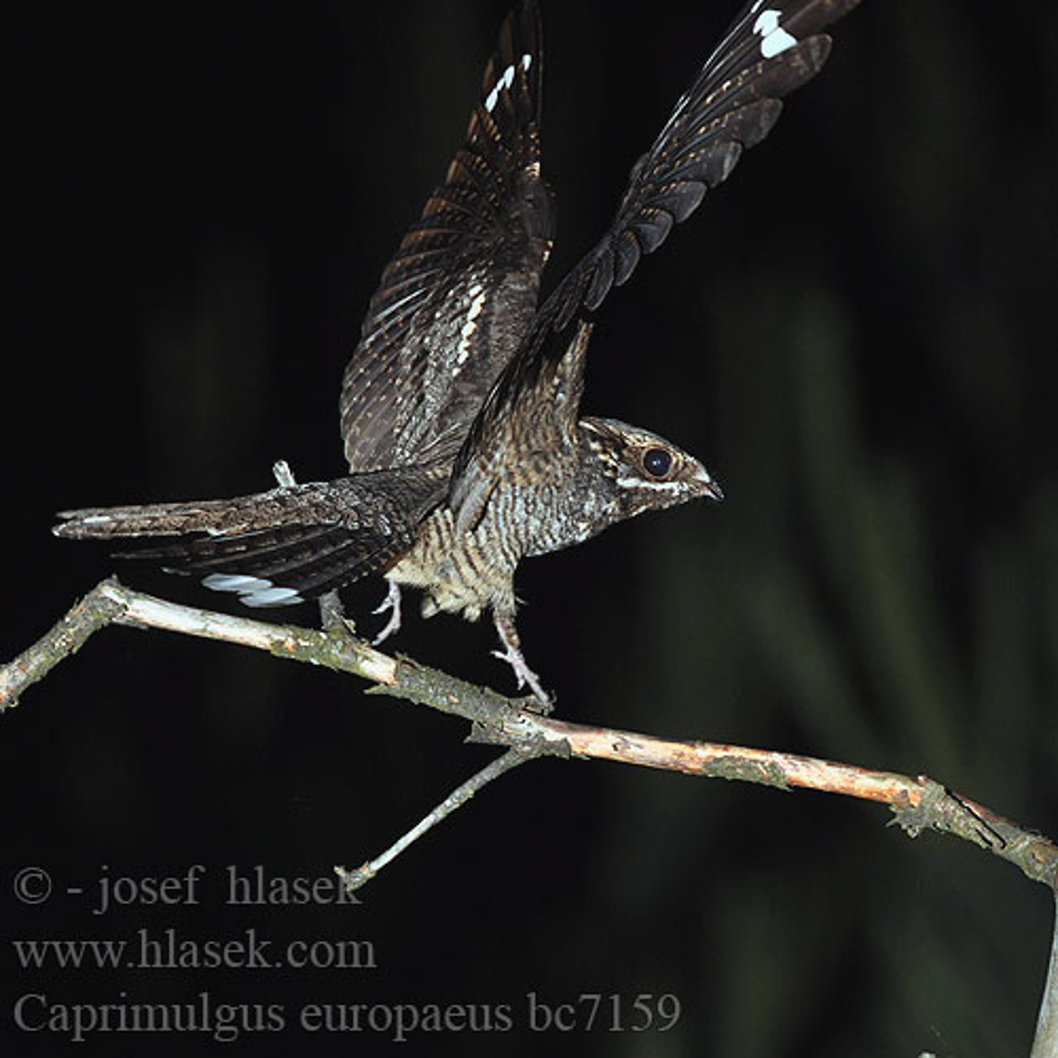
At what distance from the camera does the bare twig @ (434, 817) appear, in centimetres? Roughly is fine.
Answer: 81 cm
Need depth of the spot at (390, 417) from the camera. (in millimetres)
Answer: 1149 mm
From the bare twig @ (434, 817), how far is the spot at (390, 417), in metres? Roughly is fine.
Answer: 0.38 m
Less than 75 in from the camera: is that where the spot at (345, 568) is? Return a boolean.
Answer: true
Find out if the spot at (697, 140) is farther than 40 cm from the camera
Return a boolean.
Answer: true
